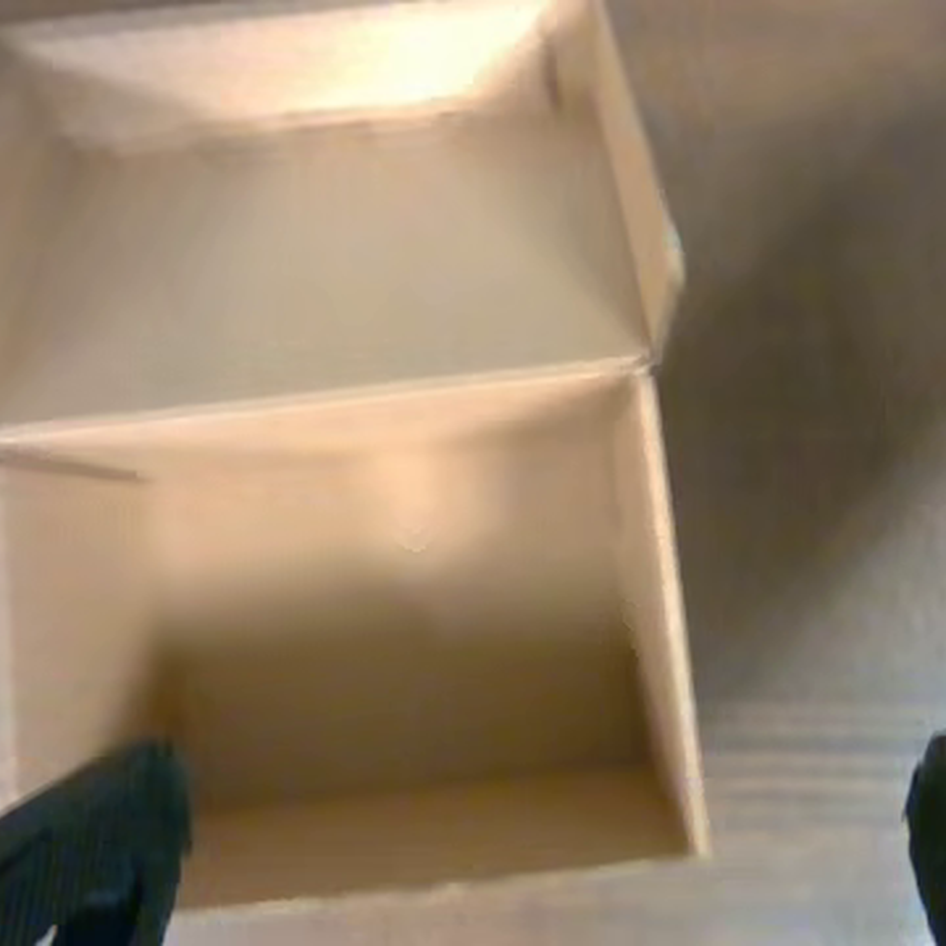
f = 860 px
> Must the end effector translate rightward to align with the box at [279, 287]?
nope
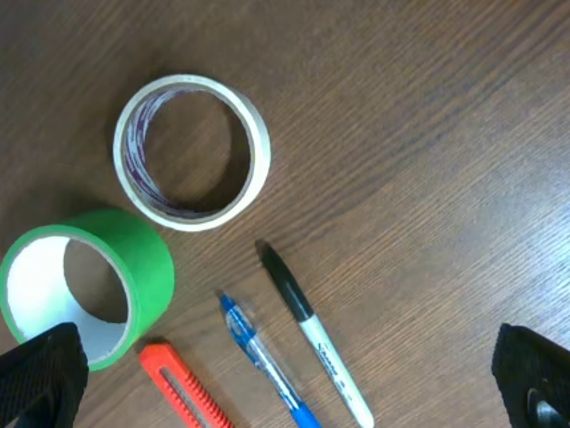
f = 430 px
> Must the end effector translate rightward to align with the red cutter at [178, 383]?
nope
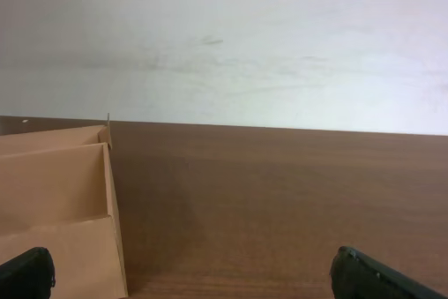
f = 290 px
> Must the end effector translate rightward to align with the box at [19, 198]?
nope
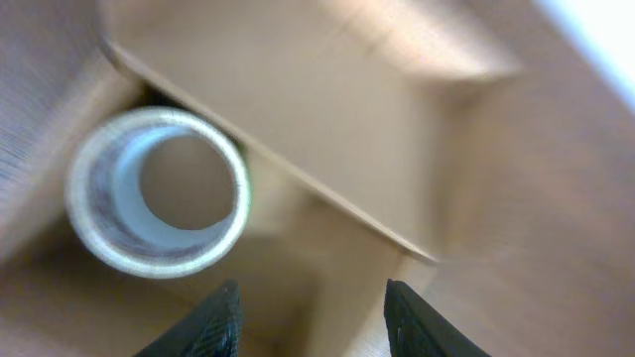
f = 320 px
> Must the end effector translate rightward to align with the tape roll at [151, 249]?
nope
